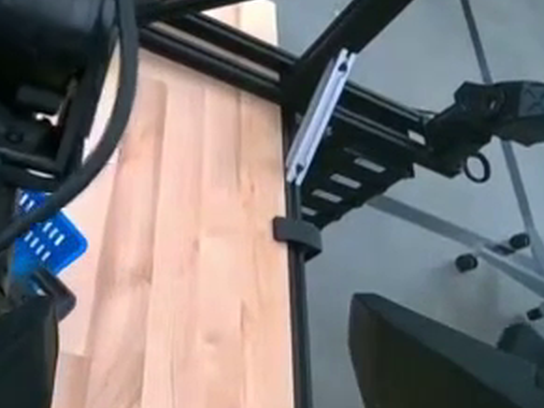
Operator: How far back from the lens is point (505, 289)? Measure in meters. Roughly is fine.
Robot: about 2.5 m
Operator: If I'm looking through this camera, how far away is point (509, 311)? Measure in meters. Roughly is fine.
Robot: about 2.4 m
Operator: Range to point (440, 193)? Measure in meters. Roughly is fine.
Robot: about 2.6 m
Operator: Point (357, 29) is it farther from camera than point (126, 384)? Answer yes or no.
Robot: yes
